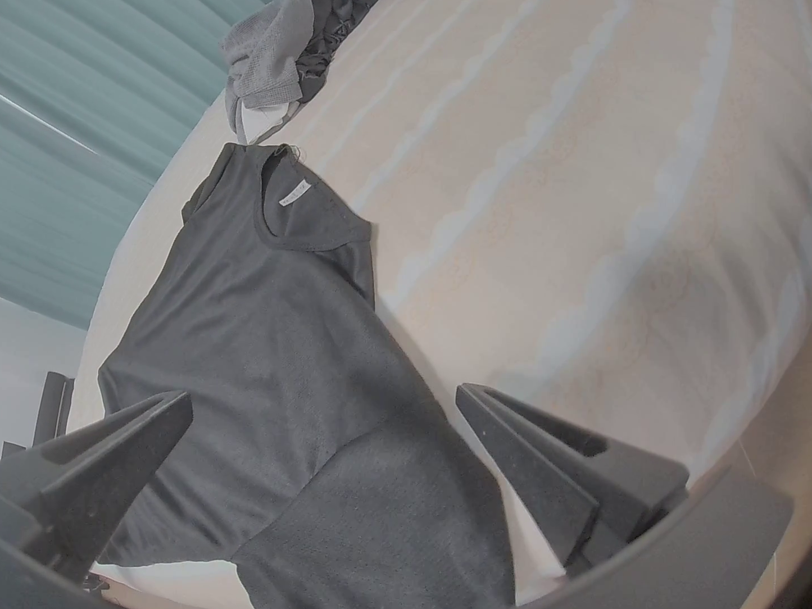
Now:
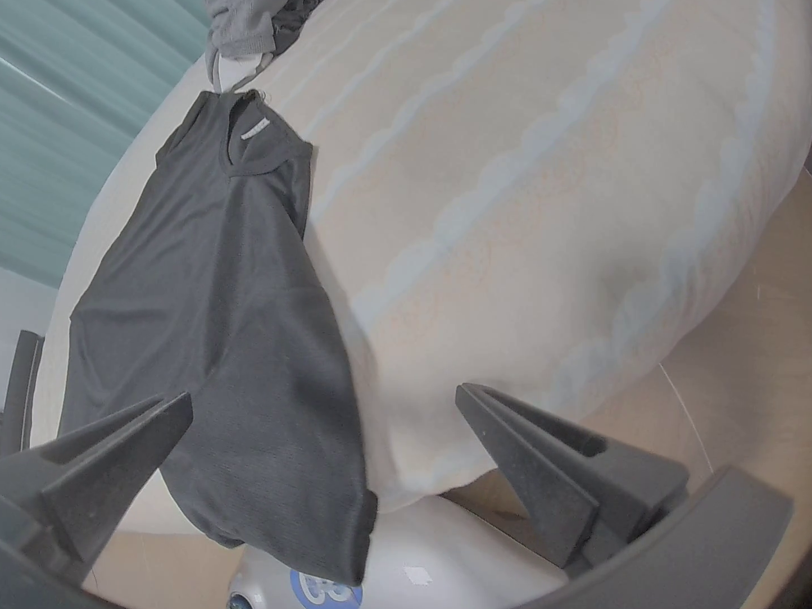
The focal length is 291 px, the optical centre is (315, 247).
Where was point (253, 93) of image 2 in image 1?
[285, 148]
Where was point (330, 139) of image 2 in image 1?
[389, 215]
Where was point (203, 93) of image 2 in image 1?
[228, 145]
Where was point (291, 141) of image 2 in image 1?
[343, 215]
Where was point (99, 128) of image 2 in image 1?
[119, 173]
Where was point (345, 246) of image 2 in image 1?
[430, 357]
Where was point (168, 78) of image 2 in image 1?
[185, 120]
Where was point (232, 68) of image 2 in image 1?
[257, 118]
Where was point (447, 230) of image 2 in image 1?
[550, 347]
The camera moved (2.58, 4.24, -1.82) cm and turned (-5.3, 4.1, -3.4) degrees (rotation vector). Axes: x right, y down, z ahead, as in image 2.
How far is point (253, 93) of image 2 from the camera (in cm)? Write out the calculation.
In image 1: (285, 148)
Lens distortion: too large to triangulate
Depth by eye ~ 32.7 cm
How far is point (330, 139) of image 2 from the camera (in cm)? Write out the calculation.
In image 1: (389, 215)
Lens distortion: small
Without the rotation = (389, 215) rotated by (5.3, -4.1, 3.4) degrees = (371, 192)
Parallax in y = 192 - 139 = 53 px
Pixels from centre = 192 - 247 = -55 px
Depth = (focal length * move down - pixels from centre * move ahead) / parallax = (291 * 4.24 - (-55) * (-1.82)) / 53 = (1233.84 - 100.1) / 53 = 1133.74 / 53 = 21.4 cm
